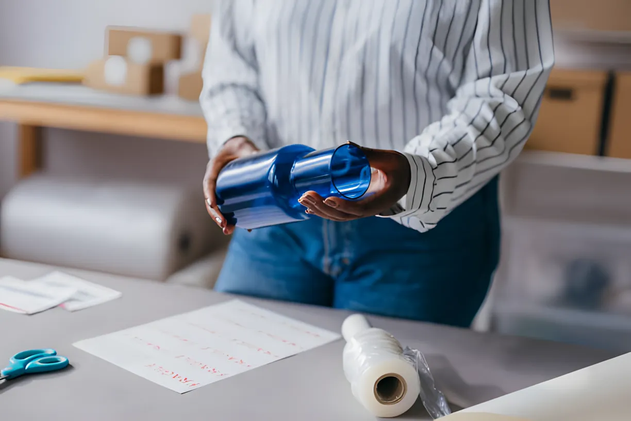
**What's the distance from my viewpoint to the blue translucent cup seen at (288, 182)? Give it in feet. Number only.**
4

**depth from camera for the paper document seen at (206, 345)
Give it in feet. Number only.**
5

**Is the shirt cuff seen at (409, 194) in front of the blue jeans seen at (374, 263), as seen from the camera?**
Yep.

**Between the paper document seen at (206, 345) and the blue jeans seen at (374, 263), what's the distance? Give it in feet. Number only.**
1

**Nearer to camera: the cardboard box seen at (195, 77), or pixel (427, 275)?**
pixel (427, 275)

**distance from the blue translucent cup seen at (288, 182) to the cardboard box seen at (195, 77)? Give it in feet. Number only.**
5

